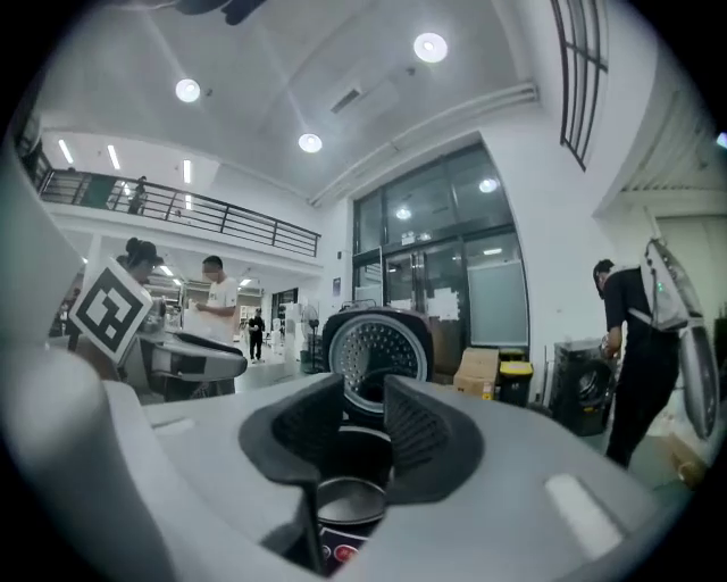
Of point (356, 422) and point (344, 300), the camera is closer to point (356, 422).
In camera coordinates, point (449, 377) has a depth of 255 cm.
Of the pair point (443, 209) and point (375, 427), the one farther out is point (443, 209).
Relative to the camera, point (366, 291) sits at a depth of 401 cm.
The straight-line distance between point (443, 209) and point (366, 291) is 242 cm.
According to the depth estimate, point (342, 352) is 40 cm from the camera.
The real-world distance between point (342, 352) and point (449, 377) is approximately 292 cm.
